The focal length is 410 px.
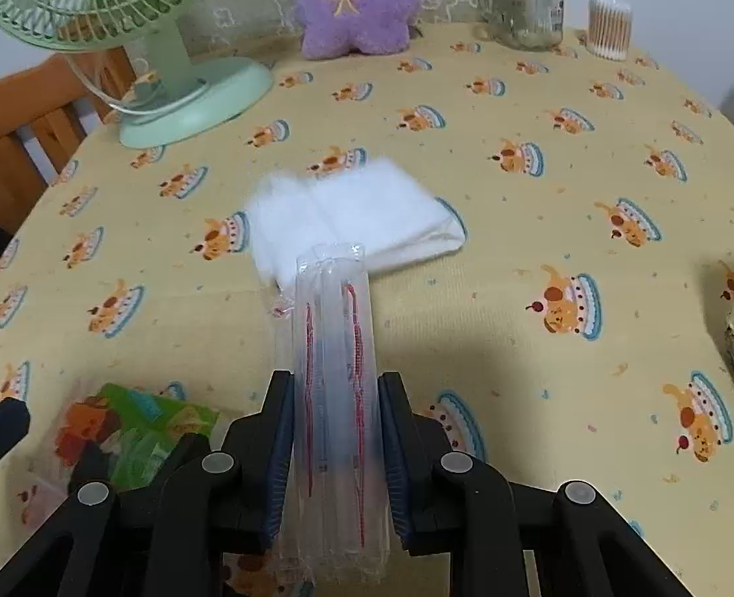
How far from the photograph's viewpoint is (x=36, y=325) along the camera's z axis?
0.656 ft

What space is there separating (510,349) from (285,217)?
116mm

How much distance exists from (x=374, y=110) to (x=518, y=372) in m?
0.235

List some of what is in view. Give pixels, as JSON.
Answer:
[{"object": "clear plastic bag", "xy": [334, 358]}]

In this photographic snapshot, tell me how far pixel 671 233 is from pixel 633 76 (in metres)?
0.264

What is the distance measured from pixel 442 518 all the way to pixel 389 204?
0.145 m

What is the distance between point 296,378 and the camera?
0.116 meters

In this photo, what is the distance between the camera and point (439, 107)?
0.958ft

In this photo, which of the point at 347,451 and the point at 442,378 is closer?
the point at 347,451

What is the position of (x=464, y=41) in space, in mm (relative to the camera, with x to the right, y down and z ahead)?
(117, -291, 394)

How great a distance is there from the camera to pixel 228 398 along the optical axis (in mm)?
162

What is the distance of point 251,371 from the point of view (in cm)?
16.9

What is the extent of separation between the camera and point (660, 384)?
0.140m

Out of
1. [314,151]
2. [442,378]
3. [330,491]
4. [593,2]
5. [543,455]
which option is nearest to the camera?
[330,491]

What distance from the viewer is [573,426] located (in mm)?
137

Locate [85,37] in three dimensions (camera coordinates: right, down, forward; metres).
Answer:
(-0.203, -0.191, 0.201)

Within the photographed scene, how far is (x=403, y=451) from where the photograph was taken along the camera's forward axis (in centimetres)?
8.5

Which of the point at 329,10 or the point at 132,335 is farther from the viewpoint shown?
the point at 329,10
